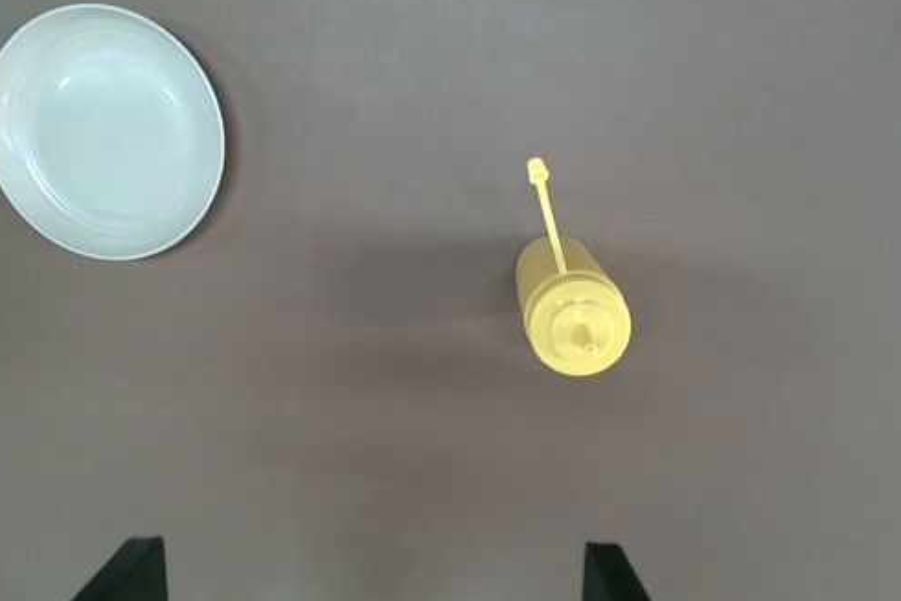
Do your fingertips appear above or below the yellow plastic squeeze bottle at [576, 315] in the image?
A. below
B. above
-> A.
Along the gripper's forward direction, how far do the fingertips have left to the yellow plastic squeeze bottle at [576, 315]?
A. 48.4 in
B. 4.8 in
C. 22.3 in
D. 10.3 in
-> D.
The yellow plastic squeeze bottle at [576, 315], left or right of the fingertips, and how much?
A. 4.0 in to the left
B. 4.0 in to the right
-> B.
